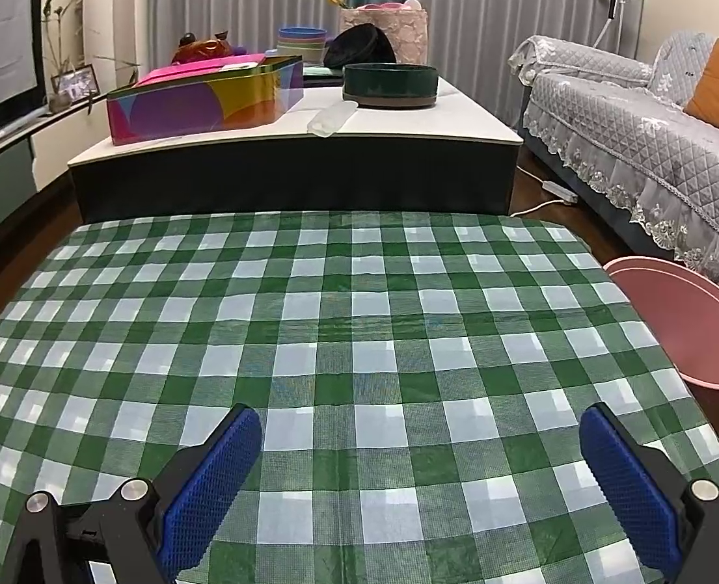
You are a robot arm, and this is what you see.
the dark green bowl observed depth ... 0.496 m
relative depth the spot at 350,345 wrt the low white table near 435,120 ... -0.168 m
